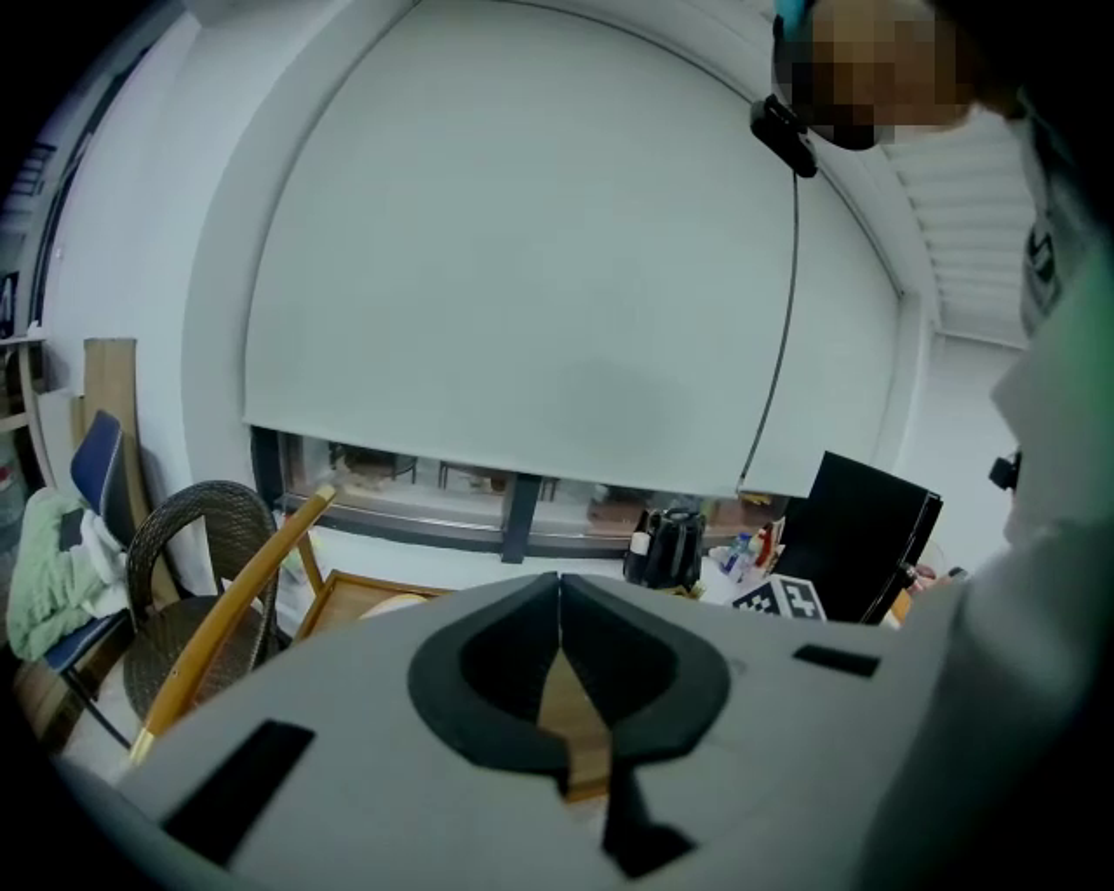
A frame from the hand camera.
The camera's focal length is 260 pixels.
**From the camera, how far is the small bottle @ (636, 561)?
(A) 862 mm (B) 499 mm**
(A) 862 mm

